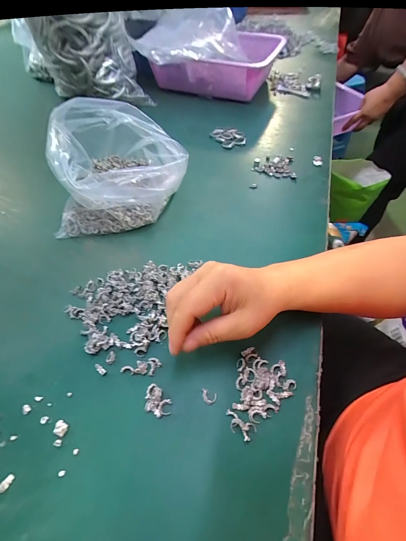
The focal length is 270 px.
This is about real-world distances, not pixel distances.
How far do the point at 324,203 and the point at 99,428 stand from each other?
15.65 inches

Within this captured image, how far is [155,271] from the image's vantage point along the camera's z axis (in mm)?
330

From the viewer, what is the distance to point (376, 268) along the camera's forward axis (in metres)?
0.26

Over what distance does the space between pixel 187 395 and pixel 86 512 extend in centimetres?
11.0

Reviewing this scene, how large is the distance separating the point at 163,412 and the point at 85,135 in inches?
13.65

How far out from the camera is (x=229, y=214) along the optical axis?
40.2 cm

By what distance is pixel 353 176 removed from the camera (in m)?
0.63

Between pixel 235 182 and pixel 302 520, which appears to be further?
pixel 235 182

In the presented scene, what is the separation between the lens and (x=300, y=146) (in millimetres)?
482

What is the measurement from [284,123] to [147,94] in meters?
0.32

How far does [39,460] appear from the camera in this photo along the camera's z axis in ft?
0.71

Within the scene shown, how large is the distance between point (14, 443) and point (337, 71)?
944 millimetres

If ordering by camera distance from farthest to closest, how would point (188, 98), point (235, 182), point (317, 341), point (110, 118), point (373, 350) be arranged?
point (188, 98)
point (235, 182)
point (373, 350)
point (110, 118)
point (317, 341)

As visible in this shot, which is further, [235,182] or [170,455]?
[235,182]

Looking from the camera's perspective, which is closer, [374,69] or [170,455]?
[170,455]

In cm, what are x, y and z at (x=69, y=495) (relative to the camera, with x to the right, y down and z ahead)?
(-10.3, 17.3, 20.5)

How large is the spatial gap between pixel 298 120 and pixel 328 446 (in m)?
0.58

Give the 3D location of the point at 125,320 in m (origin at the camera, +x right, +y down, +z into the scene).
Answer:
(-0.085, 0.055, 0.292)

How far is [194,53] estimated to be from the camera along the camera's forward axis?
546 mm

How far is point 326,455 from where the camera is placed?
11.72 inches

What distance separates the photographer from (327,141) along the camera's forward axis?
0.47 metres

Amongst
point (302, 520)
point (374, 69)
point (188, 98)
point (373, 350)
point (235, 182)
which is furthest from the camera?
point (374, 69)

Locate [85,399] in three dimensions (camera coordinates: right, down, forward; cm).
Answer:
(-10.8, 11.8, 24.4)
